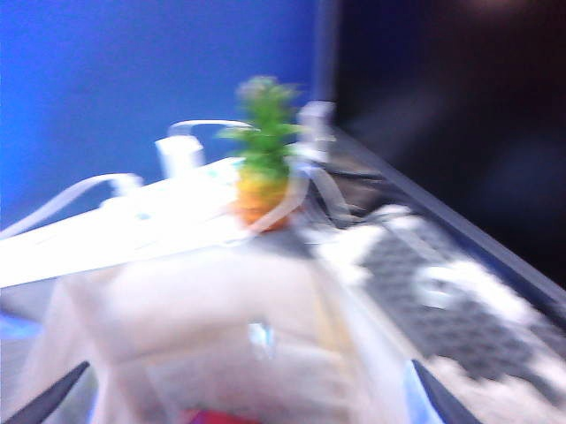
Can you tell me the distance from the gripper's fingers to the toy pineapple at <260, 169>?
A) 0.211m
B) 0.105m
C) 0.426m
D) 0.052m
C) 0.426m
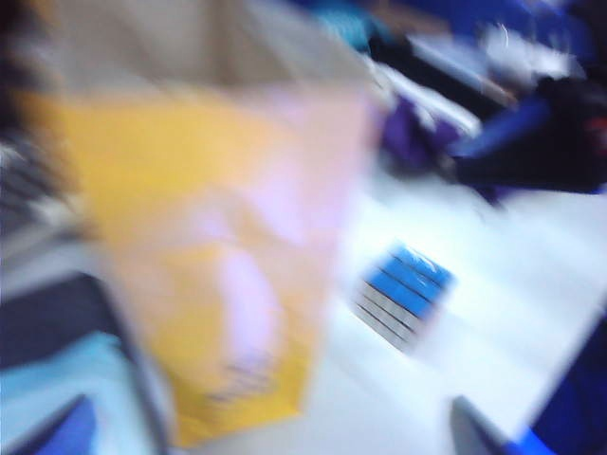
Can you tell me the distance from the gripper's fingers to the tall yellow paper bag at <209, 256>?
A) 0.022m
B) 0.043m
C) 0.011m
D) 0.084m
D) 0.084m
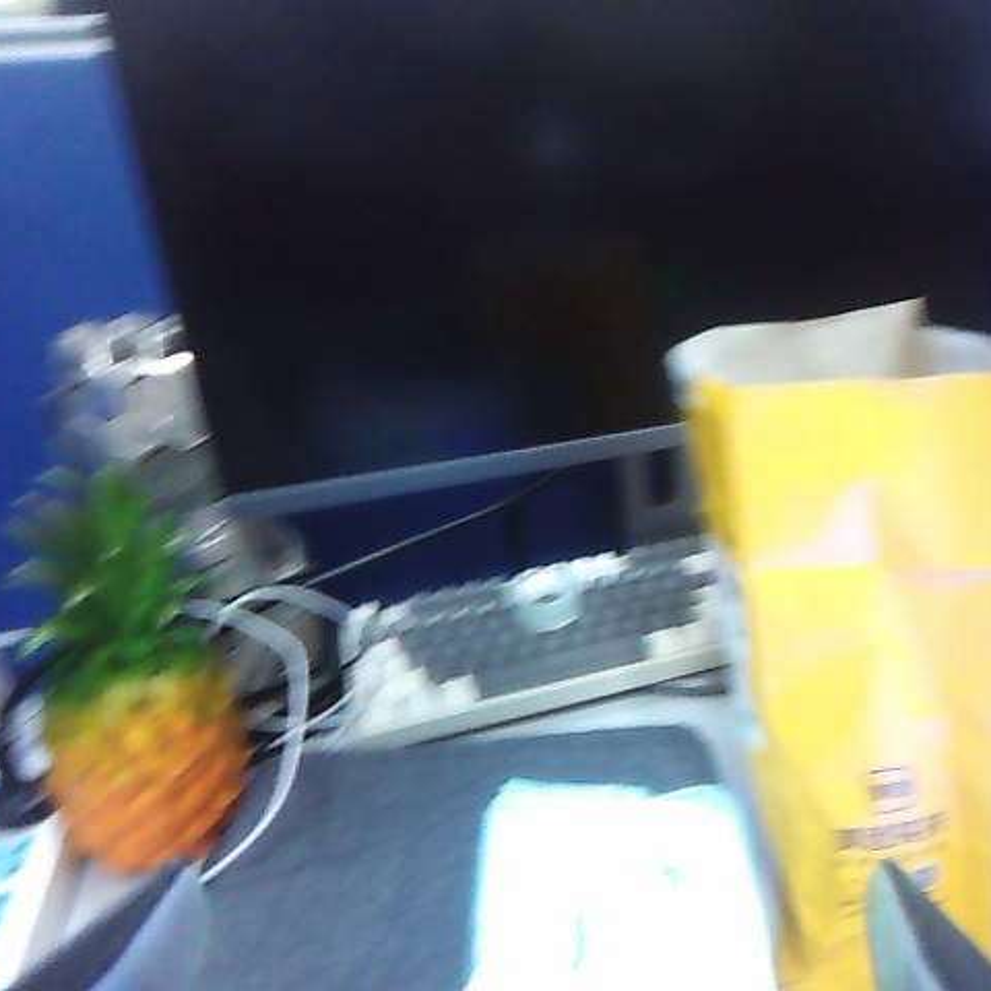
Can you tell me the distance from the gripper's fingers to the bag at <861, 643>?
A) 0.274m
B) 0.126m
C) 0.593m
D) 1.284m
A) 0.274m
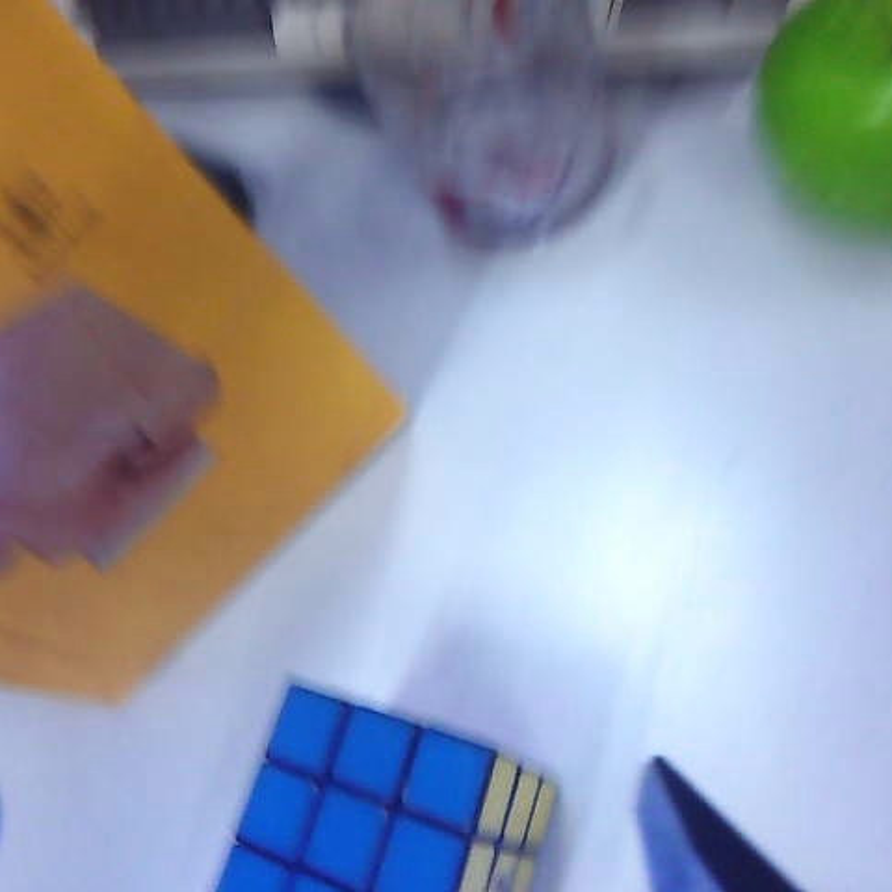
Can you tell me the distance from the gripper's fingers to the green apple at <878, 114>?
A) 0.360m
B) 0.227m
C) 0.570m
B) 0.227m
